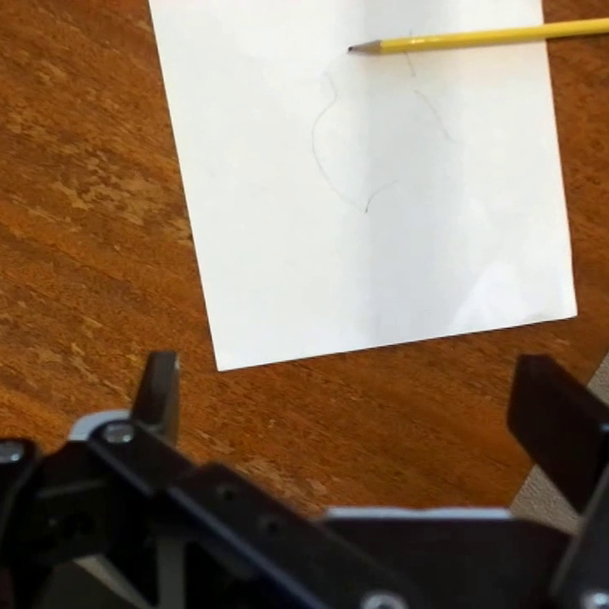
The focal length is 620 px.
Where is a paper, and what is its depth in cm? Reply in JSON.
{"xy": [373, 190], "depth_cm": 36.9}
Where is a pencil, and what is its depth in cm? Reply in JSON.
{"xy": [512, 35], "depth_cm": 34.8}
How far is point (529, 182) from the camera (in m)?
0.359
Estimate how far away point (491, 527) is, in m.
0.093
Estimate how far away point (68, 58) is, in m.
0.376
